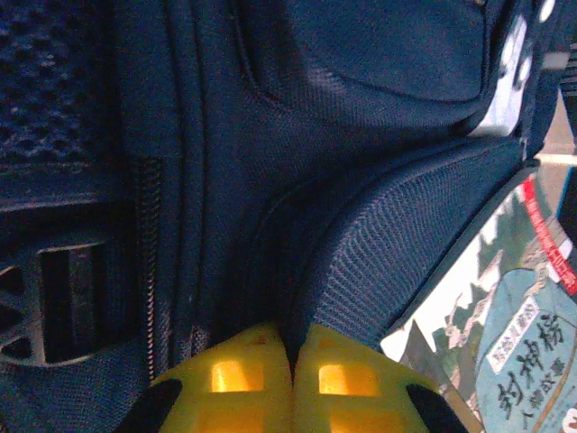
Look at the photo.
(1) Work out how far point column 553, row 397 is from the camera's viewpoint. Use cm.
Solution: 20.8 cm
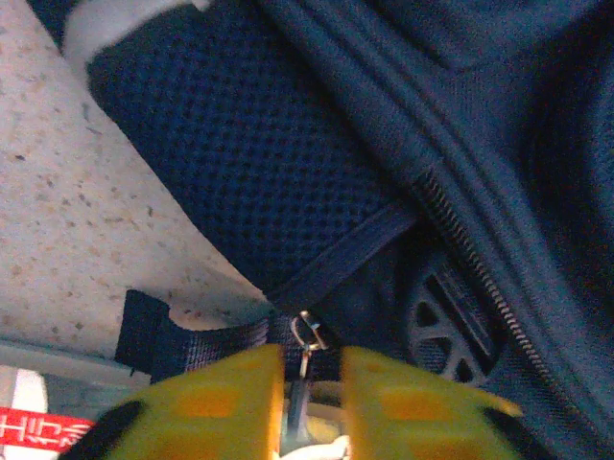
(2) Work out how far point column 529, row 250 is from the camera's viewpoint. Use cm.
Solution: 9.2 cm
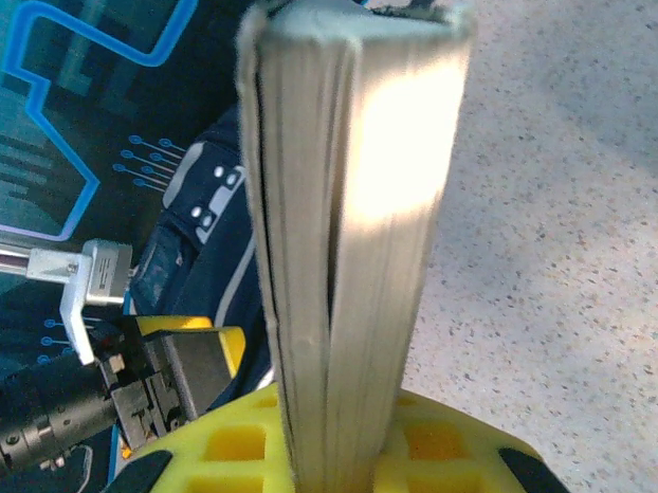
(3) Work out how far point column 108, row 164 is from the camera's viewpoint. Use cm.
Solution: 66.1 cm
